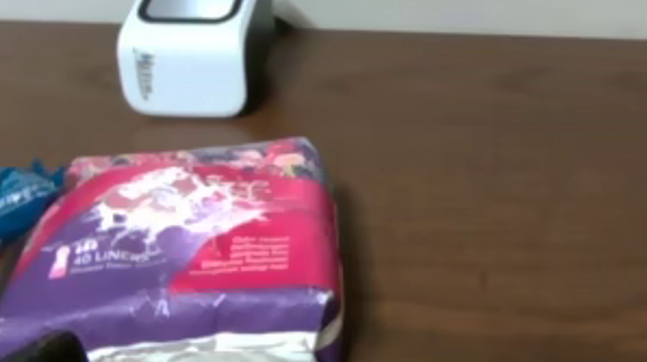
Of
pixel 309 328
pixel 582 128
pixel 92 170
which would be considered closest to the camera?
pixel 309 328

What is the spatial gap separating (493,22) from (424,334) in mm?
341

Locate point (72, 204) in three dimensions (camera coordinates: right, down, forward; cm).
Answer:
(-10.8, 1.0, 33.2)

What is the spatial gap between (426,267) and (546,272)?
60 mm

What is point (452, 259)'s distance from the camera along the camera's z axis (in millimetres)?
360

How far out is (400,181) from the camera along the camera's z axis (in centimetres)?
42.0

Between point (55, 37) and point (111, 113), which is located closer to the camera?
point (111, 113)

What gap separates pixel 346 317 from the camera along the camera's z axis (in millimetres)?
335

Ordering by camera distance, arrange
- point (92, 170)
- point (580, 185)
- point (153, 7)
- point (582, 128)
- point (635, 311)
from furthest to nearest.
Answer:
point (153, 7) → point (582, 128) → point (580, 185) → point (92, 170) → point (635, 311)

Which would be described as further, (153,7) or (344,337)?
(153,7)

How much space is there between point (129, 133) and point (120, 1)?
204 mm

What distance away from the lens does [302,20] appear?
2.024 ft

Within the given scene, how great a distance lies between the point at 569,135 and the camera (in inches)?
17.49

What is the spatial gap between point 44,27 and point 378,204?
0.42 metres

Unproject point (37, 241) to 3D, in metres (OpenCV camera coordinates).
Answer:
(-0.116, 0.025, 0.316)

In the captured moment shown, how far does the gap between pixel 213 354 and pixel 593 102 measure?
1.050 feet

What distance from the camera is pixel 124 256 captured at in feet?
0.97

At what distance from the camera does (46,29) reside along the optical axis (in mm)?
668

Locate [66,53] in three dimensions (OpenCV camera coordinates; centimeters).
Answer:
(-21.0, -10.7, 61.8)

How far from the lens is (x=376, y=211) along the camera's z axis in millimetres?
398

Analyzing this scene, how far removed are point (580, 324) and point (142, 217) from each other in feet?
0.65

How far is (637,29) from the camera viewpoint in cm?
54.7

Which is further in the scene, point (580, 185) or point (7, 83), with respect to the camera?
point (7, 83)
